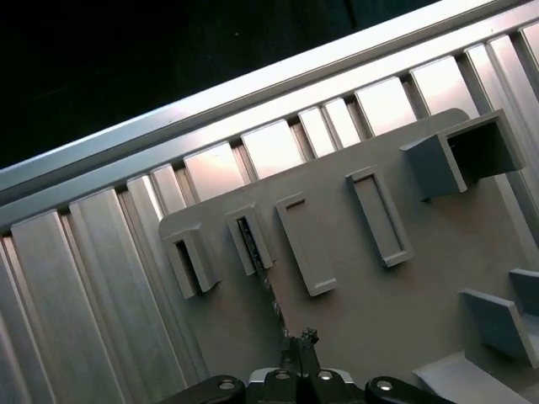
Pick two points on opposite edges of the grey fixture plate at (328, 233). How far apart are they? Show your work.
Physical size: about 20.9 cm
Opposite edges: (171, 258), (519, 244)
Apparent size = sqrt((519 - 171)^2 + (258 - 244)^2) = 348 px
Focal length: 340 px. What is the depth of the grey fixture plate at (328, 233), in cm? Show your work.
Distance from the camera = focal length * physical size / apparent size = 340 * 20.9 / 348 = 20.4 cm
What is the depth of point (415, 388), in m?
0.11
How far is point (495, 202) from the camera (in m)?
0.21
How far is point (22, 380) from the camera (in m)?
0.20
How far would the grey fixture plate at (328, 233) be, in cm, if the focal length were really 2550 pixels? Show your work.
Distance from the camera = focal length * physical size / apparent size = 2550 * 20.9 / 348 = 153.1 cm
